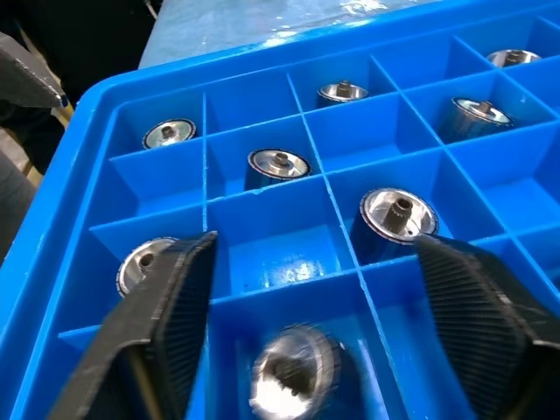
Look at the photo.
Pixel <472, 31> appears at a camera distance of 7.9 in.
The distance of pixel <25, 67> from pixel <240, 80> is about 4.3 in.
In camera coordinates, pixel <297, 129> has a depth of 7.2 in.
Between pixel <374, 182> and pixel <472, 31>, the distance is 5.0 in.
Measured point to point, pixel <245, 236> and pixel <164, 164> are 2.3 in apart.
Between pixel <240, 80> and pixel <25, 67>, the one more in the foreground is pixel <25, 67>.
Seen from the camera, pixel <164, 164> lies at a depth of 7.2 in.
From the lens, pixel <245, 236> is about 6.7 in away.
